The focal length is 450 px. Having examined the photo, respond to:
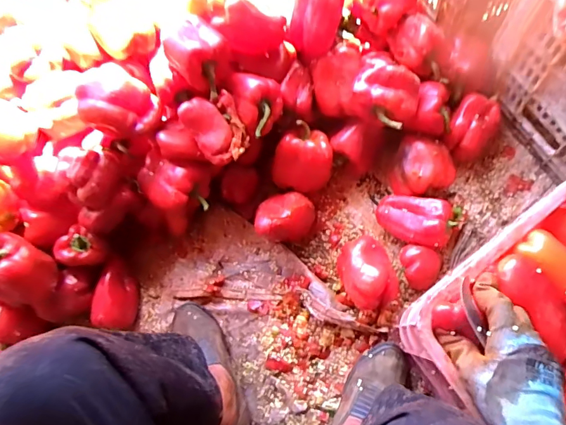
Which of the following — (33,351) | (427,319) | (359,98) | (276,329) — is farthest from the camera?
(276,329)

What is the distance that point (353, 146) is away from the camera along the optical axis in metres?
0.76

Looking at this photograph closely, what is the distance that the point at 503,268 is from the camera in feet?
1.55

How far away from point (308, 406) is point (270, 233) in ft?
0.98

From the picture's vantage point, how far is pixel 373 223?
812 mm

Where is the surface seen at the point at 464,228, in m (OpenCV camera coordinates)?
(0.323, 0.028, 0.777)

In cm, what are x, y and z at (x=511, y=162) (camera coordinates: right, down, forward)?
(42.4, -9.2, 80.4)

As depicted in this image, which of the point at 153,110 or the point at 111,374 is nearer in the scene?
the point at 111,374

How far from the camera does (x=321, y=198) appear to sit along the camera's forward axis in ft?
2.73

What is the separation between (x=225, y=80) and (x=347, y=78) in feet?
0.65

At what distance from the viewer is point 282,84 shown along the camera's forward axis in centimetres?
74.0

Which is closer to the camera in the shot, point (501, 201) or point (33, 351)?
point (33, 351)

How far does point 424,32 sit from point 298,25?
20.6 cm

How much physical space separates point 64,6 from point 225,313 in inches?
25.03

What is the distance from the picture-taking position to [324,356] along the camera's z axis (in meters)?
0.76

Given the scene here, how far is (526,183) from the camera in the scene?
0.79 meters

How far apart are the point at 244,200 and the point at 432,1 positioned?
0.53 metres

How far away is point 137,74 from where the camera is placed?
0.73 m

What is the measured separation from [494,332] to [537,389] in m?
0.06

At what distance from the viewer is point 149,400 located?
1.350 feet

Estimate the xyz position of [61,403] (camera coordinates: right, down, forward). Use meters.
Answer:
(-0.167, 0.145, 0.348)

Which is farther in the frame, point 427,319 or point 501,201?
point 501,201

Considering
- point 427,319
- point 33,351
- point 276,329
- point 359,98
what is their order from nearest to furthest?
point 33,351, point 427,319, point 359,98, point 276,329
